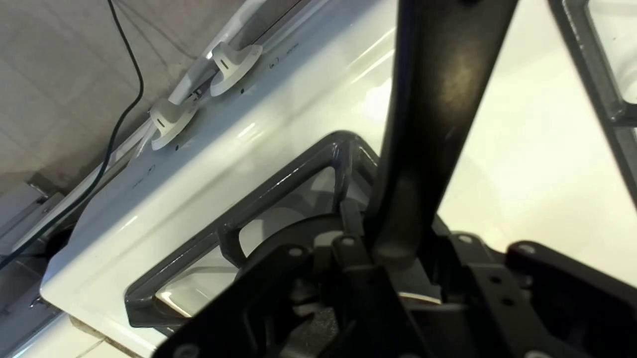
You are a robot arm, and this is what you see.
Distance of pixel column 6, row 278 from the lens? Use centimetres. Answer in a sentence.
The range from the camera to pixel column 6, row 278 is 105.3 centimetres.

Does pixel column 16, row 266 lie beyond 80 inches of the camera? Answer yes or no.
no

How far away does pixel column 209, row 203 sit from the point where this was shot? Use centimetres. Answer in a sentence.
The distance between the lens and pixel column 209, row 203 is 28.9 centimetres.

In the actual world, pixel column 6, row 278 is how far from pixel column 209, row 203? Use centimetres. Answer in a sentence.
The vector from pixel column 6, row 278 to pixel column 209, row 203 has a length of 114.9 centimetres.

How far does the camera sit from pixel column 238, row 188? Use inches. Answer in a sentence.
The z-distance from the camera to pixel column 238, row 188 is 11.2 inches.

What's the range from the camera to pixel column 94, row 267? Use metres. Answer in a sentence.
From the viewpoint of this photo, pixel column 94, row 267 is 0.316 metres away.

